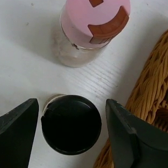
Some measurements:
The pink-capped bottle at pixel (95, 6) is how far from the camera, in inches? around 5.7in
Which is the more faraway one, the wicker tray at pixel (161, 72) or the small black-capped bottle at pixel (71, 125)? the wicker tray
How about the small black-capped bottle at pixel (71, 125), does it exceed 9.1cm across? no
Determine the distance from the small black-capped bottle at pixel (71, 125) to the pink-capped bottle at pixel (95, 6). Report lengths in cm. around 8.4cm
